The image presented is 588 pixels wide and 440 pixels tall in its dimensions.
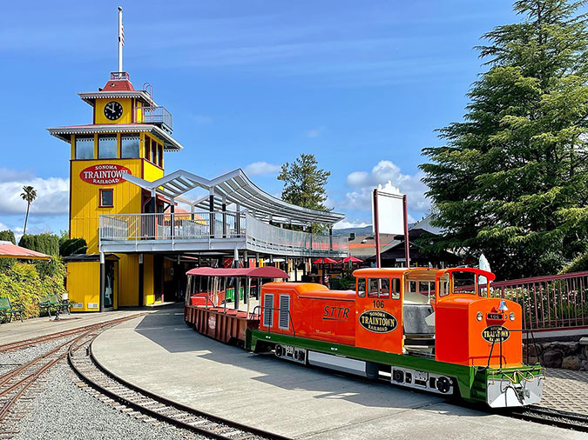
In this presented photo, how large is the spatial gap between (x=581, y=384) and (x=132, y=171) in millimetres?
27885

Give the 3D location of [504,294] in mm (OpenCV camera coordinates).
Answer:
(5529, 1954, 14492)

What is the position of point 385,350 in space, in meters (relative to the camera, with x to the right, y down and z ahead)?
(1.80, 2.58, 10.87)

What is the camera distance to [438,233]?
71.7 feet

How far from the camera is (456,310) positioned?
9.61m

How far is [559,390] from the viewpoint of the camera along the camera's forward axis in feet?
34.6

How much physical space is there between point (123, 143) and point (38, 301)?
11392 mm

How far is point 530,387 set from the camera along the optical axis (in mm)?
9297

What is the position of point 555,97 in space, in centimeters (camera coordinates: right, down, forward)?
(829, -388, 1753)

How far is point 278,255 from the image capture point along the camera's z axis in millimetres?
32250

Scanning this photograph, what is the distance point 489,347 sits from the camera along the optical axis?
31.5ft

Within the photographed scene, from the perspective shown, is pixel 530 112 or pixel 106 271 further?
pixel 106 271

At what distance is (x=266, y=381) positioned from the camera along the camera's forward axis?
1184 centimetres

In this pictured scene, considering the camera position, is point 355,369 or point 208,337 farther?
point 208,337

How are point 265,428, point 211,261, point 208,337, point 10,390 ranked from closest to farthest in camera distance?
point 265,428 → point 10,390 → point 208,337 → point 211,261

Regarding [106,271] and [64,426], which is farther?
[106,271]

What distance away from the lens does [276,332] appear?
14.6 metres

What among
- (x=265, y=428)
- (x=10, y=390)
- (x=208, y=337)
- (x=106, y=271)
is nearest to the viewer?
(x=265, y=428)

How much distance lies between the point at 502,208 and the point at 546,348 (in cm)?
605

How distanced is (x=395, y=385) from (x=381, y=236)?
66072 mm

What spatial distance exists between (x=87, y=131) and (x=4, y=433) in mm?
27808

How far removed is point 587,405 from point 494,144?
12.2 meters

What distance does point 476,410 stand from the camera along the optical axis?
9312 millimetres
